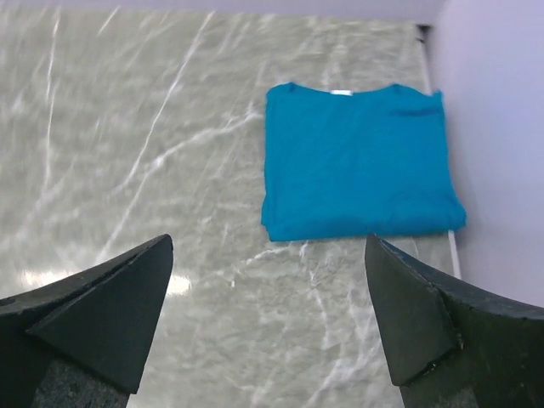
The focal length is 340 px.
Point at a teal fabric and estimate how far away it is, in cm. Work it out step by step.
Position in the image: (355, 163)
Opposite edges: (265, 162), (447, 154)
Size in pixels = √((447 - 265)² + (162 - 154)²) = 182 px
Actual size ≈ 22.6 cm
Depth = focal length · actual size / size in pixels = 340 · 22.6 / 182 = 42.2 cm
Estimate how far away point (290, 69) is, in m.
0.49
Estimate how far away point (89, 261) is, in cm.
38.5
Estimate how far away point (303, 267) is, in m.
0.39
